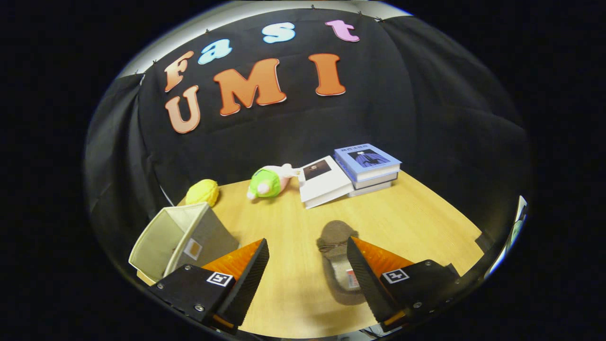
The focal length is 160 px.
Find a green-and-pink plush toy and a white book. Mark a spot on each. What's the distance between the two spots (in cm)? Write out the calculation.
Green-and-pink plush toy: pixel (267, 182), depth ≈ 50.6 cm
White book: pixel (326, 182), depth ≈ 50.0 cm
Gap across the image ≈ 19.6 cm
Depth gap = 50.6 − 50.0 = 0.6 cm
Straight-line distance = √(gap across the image² + depth gap²) = √(19.6² + 0.6²) = 19.6 cm
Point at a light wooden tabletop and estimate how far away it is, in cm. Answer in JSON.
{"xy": [293, 227], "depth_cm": 41.1}
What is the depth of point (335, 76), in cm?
64.2
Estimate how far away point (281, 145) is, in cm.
80.5
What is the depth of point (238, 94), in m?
0.647
